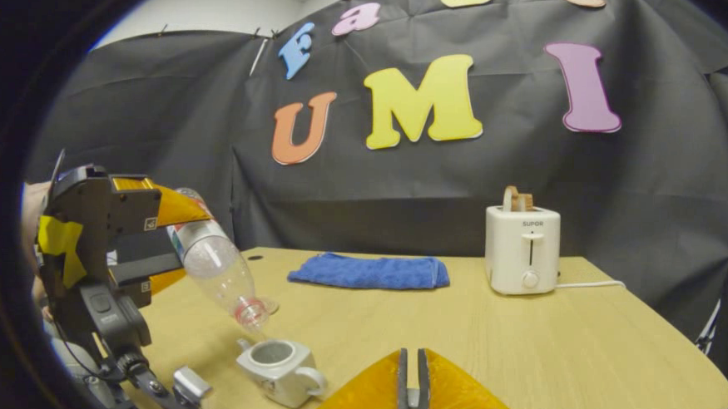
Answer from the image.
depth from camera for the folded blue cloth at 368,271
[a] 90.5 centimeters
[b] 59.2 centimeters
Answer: [b] 59.2 centimeters
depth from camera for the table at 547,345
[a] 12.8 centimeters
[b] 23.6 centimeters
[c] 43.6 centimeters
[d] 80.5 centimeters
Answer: [b] 23.6 centimeters
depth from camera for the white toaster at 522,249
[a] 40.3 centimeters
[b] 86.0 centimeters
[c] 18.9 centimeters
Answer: [a] 40.3 centimeters
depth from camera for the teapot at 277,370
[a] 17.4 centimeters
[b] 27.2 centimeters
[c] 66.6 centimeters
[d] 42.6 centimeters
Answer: [a] 17.4 centimeters
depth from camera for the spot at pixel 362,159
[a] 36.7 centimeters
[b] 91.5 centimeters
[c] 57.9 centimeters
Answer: [b] 91.5 centimeters
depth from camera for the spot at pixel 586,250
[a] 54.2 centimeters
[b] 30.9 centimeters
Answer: [a] 54.2 centimeters
